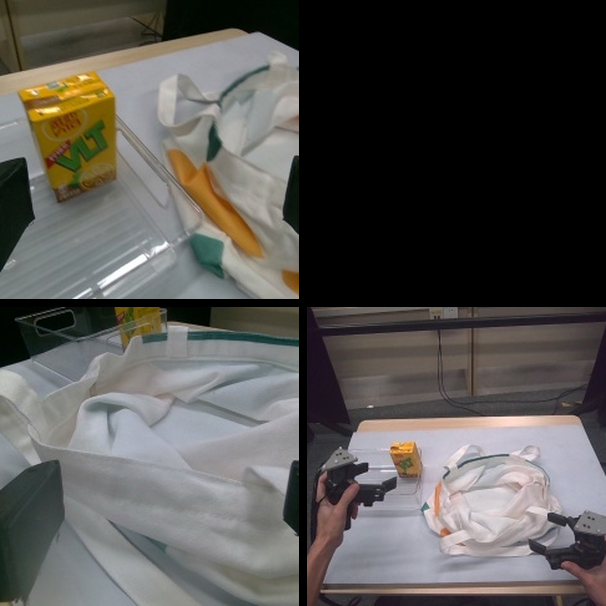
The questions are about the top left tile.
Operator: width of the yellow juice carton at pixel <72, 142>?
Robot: Roughly 2.5 inches.
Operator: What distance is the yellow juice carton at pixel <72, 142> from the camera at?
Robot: I'd estimate 8.6 inches.
